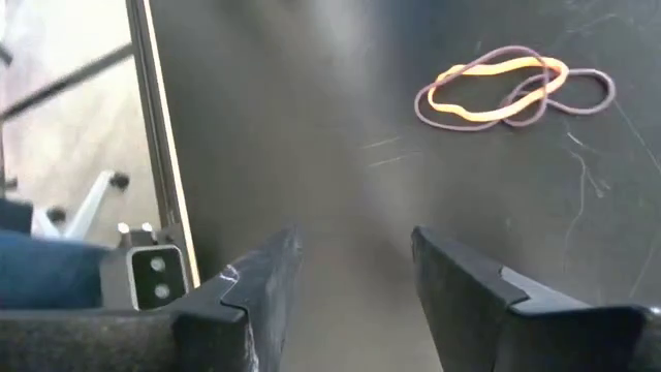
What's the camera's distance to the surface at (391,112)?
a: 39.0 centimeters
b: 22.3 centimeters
b
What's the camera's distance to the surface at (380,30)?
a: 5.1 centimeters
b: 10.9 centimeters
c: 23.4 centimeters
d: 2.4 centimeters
c
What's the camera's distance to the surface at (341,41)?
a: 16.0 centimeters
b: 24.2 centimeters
b
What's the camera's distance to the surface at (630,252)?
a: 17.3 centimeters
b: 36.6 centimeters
a
